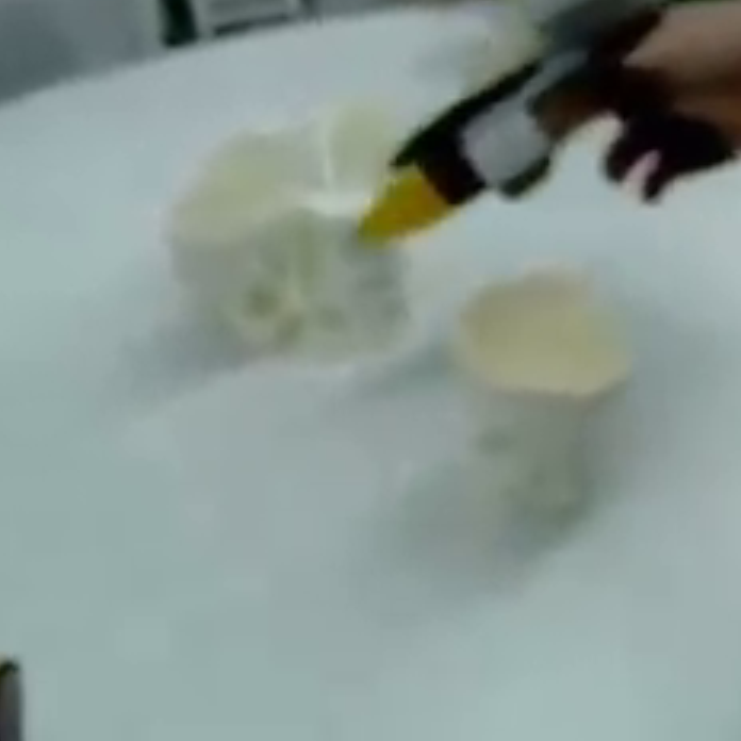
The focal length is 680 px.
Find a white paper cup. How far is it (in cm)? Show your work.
Position in the image: (544, 359)
Edges: (475, 411), (625, 381)
Apparent span = √((625 − 475)² + (411 − 381)²) = 153 px
Physical span ≈ 5.7 cm
Depth = focal length × physical span / apparent span = 680 × 5.7 / 153 = 25.3 cm
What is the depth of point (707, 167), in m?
0.312
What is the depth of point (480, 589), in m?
0.268
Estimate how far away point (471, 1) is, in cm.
140.2
